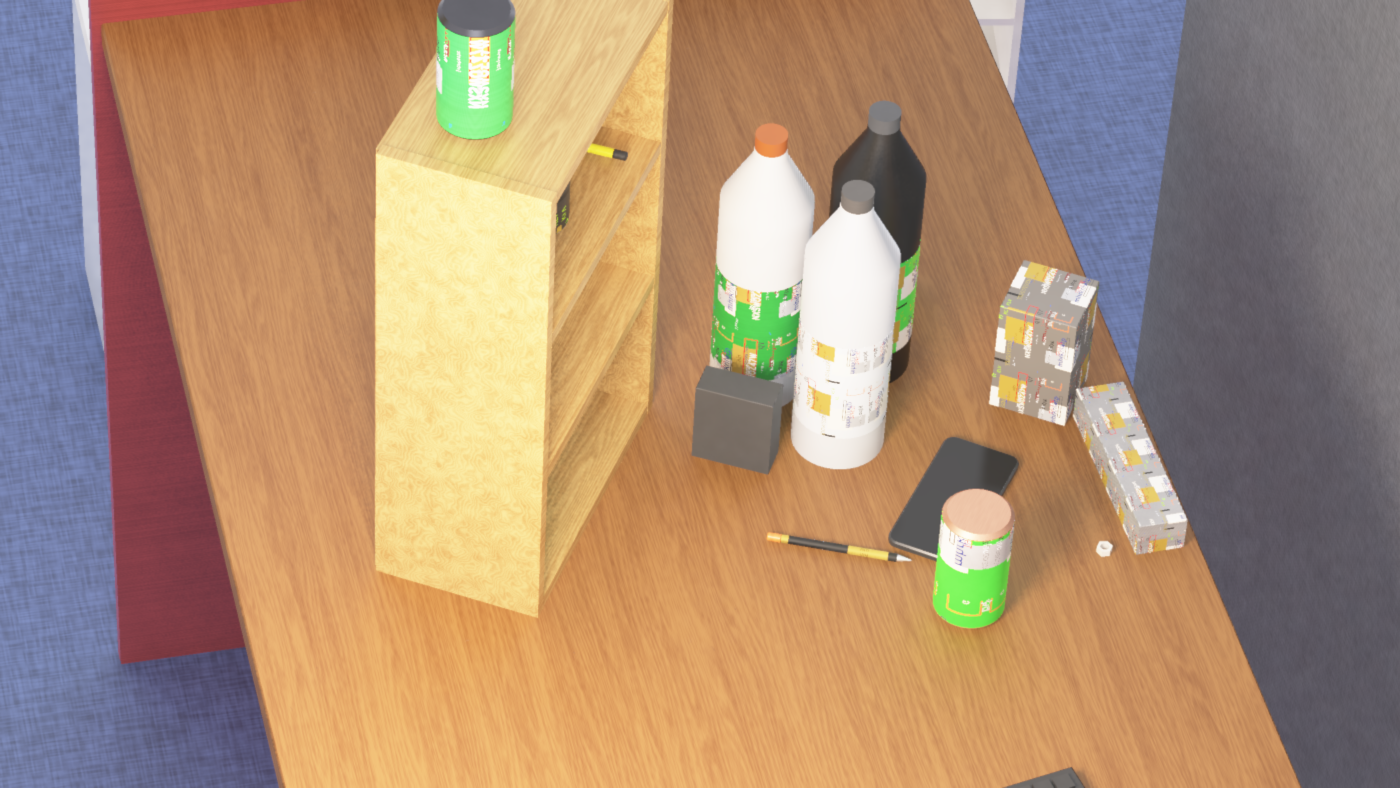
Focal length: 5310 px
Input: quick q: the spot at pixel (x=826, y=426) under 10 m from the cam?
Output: Yes
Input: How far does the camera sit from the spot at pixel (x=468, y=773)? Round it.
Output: I'd say 4.7 m.
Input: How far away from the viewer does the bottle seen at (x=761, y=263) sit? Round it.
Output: Close to 4.9 m.
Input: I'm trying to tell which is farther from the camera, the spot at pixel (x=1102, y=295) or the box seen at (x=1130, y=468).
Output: I'd go with the spot at pixel (x=1102, y=295).
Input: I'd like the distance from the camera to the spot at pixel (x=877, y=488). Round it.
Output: It's about 5.0 m away.
